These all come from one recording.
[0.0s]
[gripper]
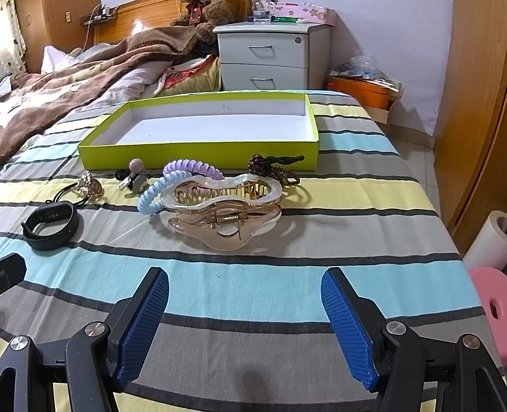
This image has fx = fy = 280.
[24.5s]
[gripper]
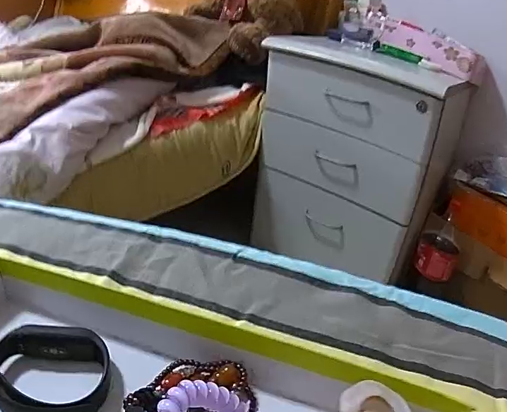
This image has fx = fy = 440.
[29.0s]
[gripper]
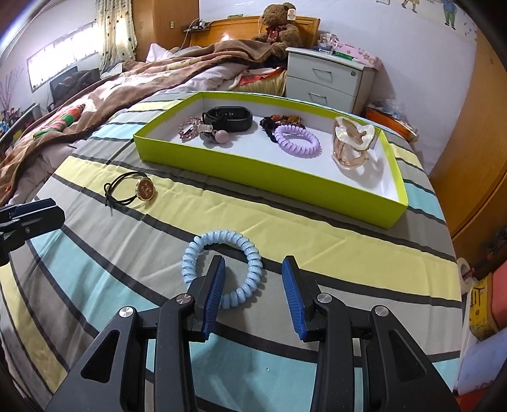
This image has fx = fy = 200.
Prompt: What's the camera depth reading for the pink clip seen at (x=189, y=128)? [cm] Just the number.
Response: 23.6

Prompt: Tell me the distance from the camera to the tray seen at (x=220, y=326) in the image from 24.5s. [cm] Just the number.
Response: 19.9

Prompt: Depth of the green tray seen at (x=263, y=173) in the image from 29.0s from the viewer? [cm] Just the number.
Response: 15.1

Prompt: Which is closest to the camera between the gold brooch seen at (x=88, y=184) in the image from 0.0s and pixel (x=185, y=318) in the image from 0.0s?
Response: pixel (x=185, y=318) in the image from 0.0s

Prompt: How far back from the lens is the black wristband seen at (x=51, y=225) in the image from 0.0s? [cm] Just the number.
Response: 22.8

